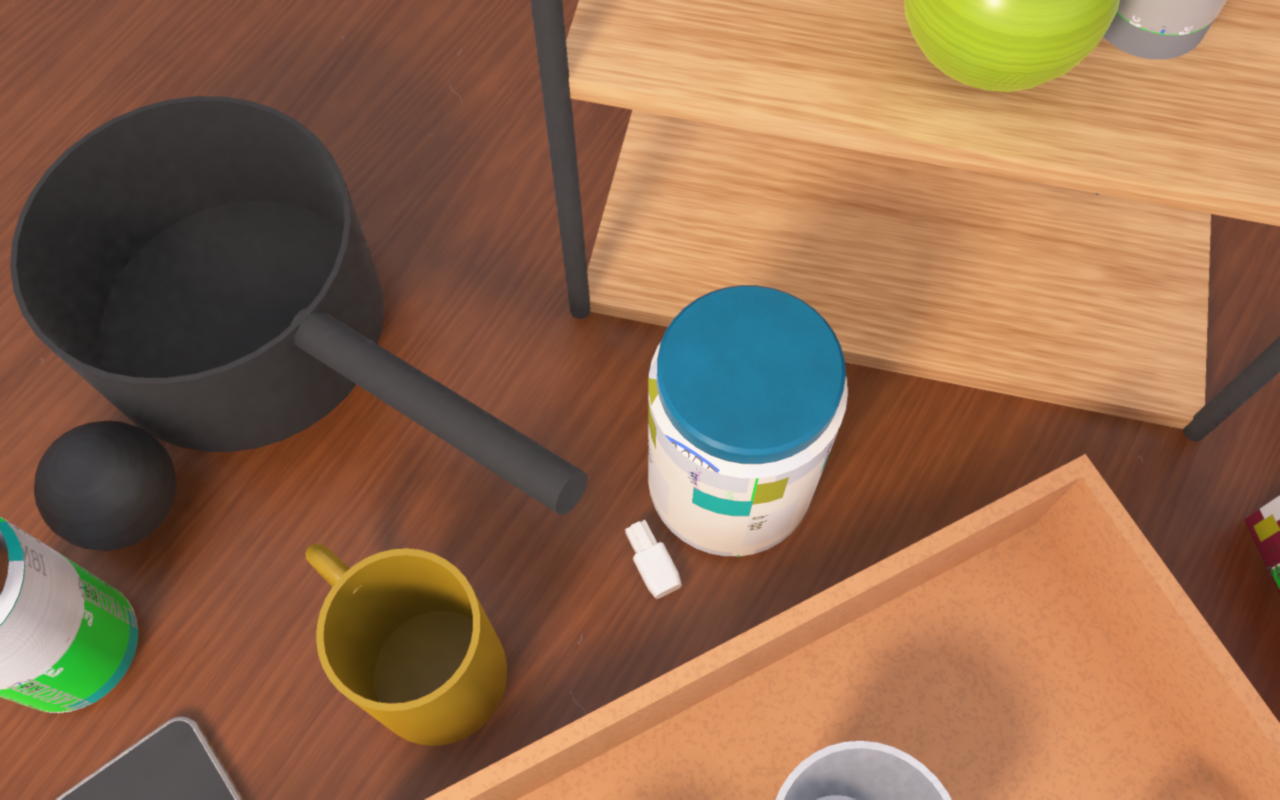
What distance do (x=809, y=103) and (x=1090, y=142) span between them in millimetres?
115

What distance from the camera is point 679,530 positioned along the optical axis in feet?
1.98

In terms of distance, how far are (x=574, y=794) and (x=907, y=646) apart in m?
0.18

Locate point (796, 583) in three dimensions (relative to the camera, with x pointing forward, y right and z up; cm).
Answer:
(61.1, 8.2, -9.6)

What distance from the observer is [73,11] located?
2.532ft

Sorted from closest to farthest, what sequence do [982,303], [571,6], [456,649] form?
[456,649] → [982,303] → [571,6]

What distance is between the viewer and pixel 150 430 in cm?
63.3

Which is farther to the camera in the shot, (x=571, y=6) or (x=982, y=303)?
(x=571, y=6)

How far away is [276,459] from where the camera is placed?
0.64 m

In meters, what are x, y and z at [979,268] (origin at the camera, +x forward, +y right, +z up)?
(0.673, 0.196, 0.076)

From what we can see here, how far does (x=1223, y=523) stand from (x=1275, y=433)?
0.213 feet

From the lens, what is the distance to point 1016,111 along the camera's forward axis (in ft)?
1.58

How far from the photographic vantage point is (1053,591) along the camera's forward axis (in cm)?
60.6

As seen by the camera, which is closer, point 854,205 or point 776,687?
point 776,687

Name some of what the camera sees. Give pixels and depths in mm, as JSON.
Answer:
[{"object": "ball", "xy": [105, 485], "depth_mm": 569}, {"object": "jar", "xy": [742, 417], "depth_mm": 493}]

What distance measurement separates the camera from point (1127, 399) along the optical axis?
25.16 inches

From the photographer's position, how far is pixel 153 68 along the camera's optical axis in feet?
2.47

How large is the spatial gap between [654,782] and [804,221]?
327 millimetres
